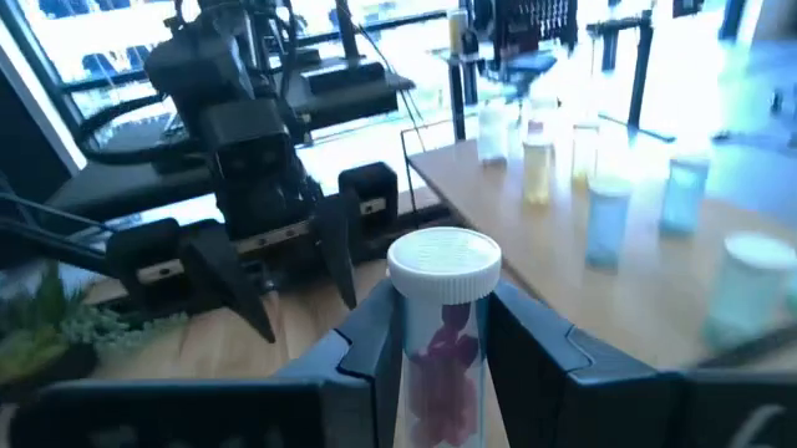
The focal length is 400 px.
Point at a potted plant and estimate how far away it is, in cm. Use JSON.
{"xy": [42, 360], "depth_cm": 41.0}
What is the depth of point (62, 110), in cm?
285.2
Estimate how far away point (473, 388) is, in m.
0.101
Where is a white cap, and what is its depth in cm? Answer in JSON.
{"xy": [443, 259], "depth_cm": 9.4}
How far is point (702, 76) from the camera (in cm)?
356.5
